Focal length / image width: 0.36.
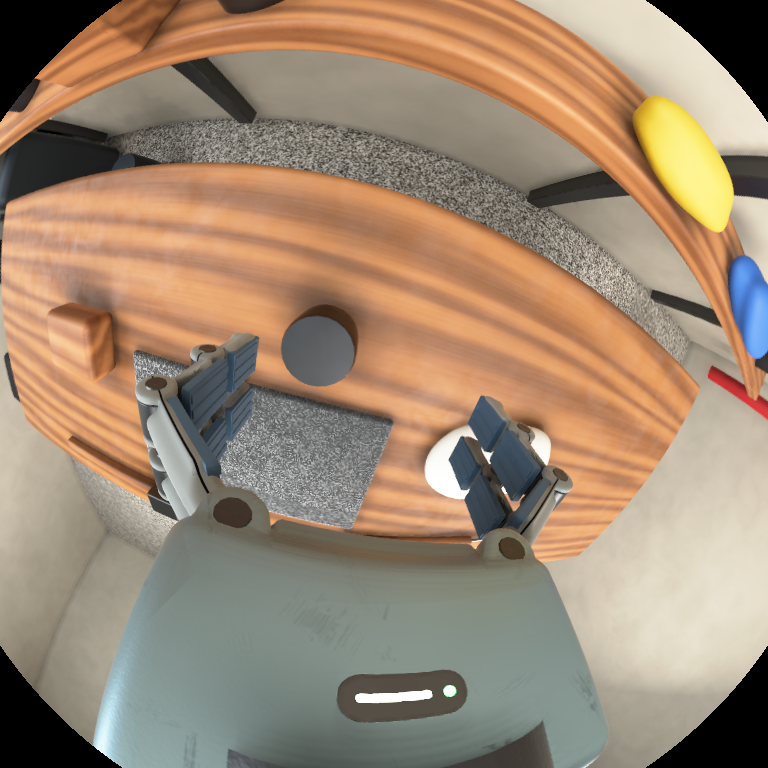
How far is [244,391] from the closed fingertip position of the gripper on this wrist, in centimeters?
6.3

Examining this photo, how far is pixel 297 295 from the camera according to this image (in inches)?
10.40

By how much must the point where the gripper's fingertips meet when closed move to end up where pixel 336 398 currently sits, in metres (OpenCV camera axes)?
(-0.043, 0.005, 0.168)

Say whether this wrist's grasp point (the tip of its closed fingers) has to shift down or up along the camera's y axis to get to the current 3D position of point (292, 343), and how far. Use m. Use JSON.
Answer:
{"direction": "up", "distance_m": 0.047}

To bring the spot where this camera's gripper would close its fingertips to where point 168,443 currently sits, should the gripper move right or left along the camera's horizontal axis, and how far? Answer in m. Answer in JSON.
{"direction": "left", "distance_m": 0.045}

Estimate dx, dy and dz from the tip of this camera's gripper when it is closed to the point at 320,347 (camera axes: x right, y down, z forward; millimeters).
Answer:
(-44, -43, 90)

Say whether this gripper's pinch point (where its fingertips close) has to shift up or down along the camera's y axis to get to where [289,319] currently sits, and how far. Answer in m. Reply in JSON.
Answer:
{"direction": "up", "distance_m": 0.078}

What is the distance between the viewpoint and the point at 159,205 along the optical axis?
0.657ft

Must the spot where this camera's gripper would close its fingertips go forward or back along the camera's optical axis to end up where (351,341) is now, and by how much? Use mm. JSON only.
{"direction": "forward", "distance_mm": 89}

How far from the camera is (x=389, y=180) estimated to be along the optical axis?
0.797 meters

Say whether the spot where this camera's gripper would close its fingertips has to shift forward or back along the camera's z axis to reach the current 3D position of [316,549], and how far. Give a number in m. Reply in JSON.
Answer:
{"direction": "back", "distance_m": 0.105}

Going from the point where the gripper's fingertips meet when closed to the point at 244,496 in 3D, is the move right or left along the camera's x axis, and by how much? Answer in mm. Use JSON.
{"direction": "left", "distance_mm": 17}

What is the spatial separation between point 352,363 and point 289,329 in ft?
0.207

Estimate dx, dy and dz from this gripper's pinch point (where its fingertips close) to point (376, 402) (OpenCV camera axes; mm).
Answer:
(2, 10, 173)

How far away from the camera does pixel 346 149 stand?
0.735 m

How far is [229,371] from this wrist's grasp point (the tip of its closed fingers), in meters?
0.071

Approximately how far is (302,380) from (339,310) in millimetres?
76

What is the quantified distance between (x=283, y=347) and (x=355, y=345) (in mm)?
64

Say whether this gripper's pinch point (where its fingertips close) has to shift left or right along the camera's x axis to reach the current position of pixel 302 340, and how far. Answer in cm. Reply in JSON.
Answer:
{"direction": "left", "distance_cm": 6.0}

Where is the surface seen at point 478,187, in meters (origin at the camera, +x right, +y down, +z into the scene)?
(0.346, -0.720, 0.810)
